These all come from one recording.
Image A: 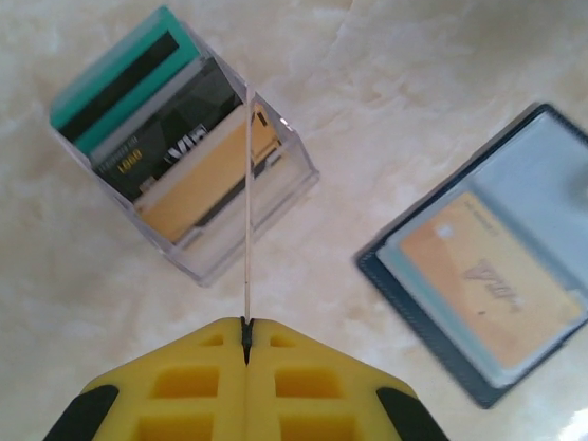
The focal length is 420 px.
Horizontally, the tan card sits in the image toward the right.
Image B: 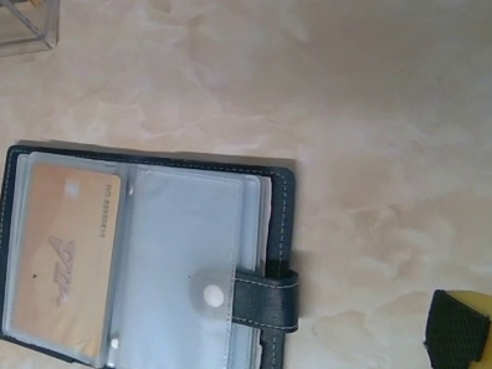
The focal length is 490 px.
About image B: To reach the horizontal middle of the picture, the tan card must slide right.
